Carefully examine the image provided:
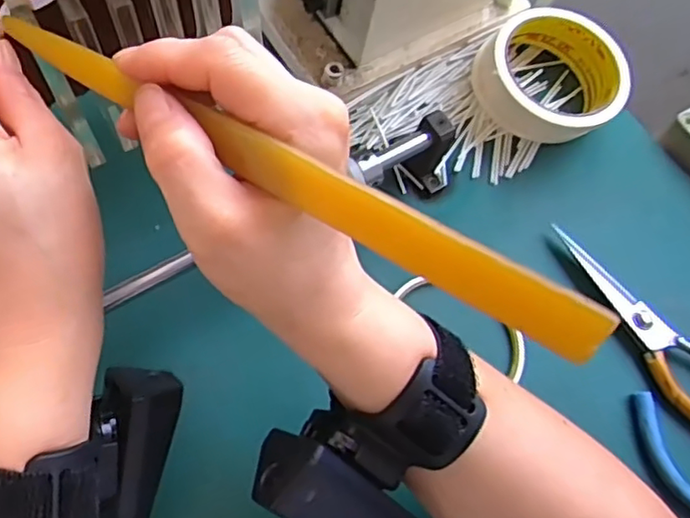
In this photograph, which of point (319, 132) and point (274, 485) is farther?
point (274, 485)

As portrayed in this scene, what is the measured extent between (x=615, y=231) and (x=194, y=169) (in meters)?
0.358

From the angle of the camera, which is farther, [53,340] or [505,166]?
[505,166]

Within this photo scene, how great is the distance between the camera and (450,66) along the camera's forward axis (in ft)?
1.436

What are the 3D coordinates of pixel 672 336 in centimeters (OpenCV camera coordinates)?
(19.7, 4.6, 39.4)

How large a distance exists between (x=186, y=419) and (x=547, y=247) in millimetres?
252

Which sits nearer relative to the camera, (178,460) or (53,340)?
(53,340)

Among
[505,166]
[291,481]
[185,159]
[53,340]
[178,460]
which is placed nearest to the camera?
[185,159]

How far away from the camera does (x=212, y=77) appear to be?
0.176 meters

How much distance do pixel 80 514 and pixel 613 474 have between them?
0.724 ft

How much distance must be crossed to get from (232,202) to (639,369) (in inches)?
12.26

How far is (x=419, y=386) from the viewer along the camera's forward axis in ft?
0.766

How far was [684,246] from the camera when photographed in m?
0.448

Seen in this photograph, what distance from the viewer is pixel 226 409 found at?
34.7 centimetres

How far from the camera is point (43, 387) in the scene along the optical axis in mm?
198

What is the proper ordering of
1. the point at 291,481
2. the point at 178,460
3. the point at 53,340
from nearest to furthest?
the point at 53,340 < the point at 291,481 < the point at 178,460

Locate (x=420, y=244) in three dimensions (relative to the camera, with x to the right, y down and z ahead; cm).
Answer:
(2.0, -0.4, 16.4)

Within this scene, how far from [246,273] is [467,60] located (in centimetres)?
31.5

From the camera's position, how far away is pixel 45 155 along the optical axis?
0.656 ft

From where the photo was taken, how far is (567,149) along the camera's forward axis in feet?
1.436

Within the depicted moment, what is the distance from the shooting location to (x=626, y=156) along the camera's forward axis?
447mm

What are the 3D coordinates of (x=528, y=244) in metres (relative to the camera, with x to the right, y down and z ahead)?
(0.120, -0.010, 0.416)

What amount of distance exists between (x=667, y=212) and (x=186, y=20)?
35.1 cm
